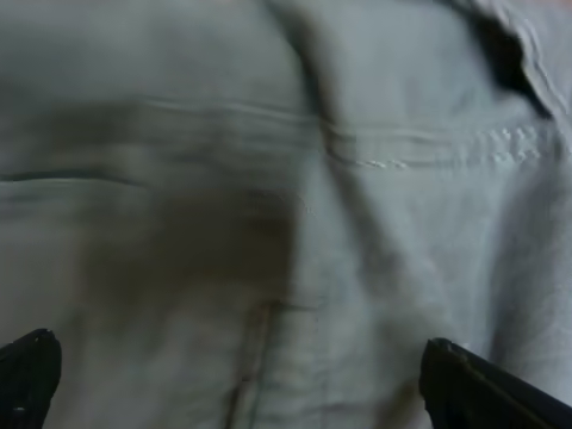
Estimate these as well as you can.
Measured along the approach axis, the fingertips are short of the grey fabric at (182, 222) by 4.6 centimetres.
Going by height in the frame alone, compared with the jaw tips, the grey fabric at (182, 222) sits higher.
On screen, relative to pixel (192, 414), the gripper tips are higher.
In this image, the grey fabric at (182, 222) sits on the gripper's left.
